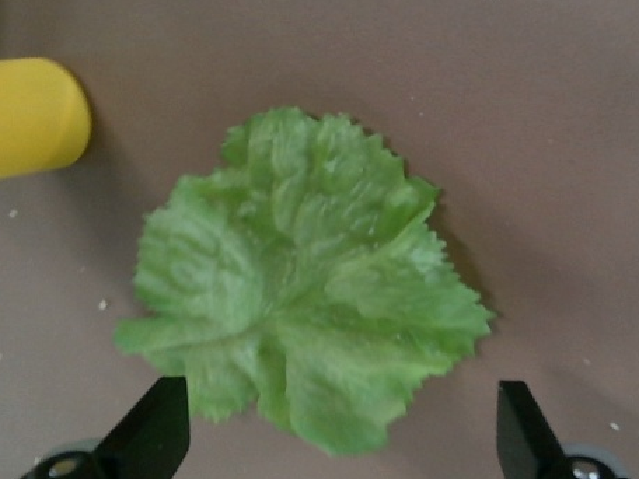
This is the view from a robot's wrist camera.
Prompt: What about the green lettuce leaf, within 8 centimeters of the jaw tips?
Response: Yes.

